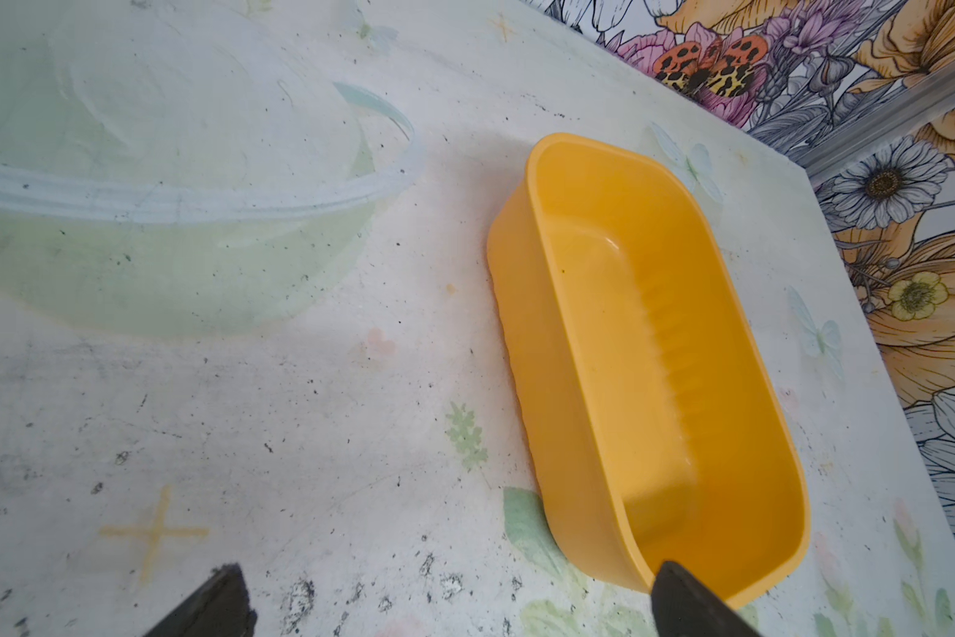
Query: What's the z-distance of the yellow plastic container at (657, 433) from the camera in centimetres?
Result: It's roughly 30.5 centimeters from the lens.
